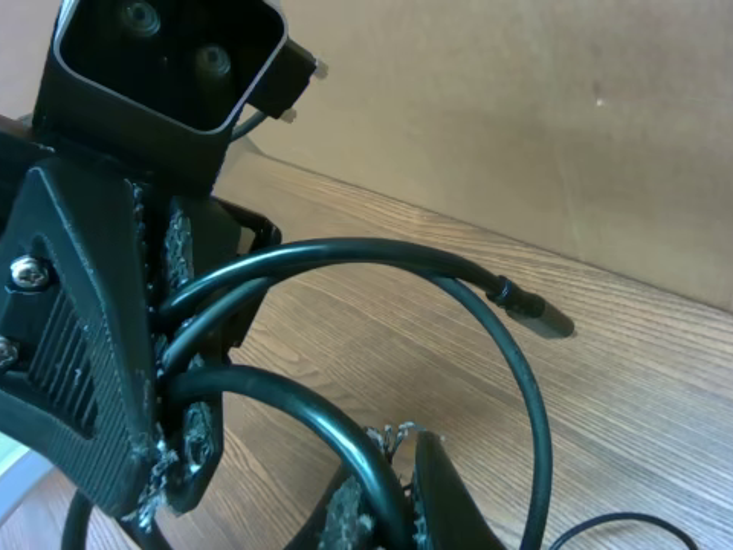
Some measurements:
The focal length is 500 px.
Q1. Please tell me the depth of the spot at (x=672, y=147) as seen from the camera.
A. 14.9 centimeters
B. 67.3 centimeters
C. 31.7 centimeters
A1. C

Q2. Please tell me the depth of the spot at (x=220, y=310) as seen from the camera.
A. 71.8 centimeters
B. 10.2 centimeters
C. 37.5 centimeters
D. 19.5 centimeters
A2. B

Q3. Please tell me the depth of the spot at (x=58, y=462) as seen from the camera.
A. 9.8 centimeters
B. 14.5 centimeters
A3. A

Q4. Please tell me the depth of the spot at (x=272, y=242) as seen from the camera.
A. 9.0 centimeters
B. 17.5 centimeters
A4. B

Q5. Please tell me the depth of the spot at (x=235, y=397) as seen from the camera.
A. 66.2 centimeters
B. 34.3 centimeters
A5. A

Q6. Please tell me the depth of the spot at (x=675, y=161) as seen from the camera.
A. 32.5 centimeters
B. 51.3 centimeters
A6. A

